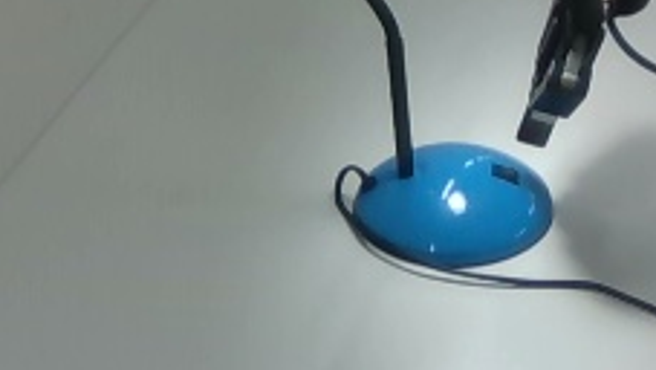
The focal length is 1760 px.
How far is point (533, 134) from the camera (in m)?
1.201
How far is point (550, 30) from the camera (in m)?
1.138
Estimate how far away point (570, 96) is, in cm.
112.4
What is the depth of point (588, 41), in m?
1.117
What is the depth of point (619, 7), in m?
1.101
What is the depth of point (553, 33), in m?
1.139
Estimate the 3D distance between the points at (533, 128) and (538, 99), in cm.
5.3
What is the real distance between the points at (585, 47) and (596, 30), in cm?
1.4
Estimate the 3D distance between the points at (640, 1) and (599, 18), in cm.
2.8
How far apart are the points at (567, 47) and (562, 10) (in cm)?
5.0
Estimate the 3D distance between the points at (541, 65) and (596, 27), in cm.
5.9
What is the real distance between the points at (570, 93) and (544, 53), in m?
0.046
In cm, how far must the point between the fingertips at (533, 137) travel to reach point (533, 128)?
2.2
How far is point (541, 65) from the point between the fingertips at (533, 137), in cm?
7.3
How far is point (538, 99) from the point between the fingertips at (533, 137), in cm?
7.5
